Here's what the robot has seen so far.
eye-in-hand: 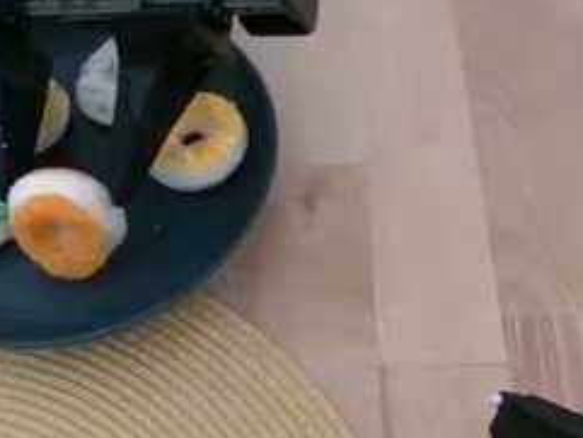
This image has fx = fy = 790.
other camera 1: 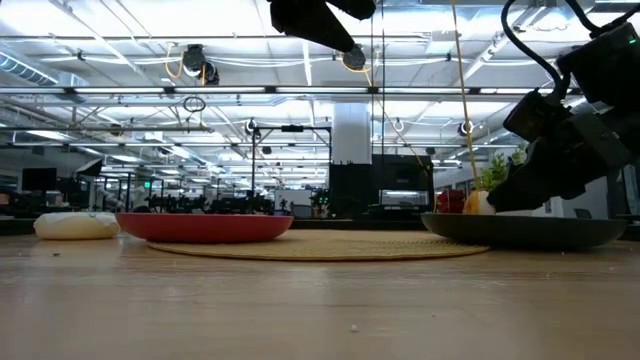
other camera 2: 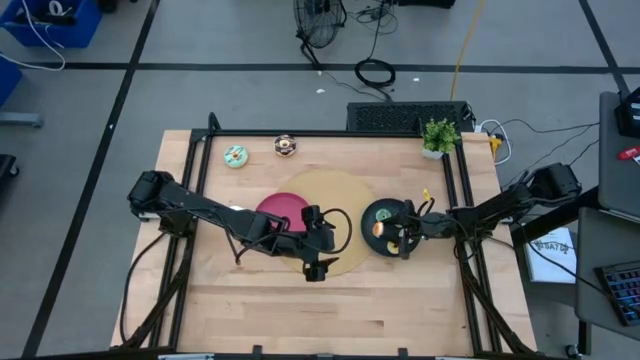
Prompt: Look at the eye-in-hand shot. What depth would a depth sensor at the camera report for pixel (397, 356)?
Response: Around 31.3 cm

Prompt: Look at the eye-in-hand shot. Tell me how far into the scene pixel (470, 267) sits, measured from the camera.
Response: Around 33.4 cm

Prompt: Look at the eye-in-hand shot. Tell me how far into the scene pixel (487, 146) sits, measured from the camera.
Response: Around 36.5 cm

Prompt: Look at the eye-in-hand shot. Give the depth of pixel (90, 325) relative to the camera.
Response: Around 30.3 cm

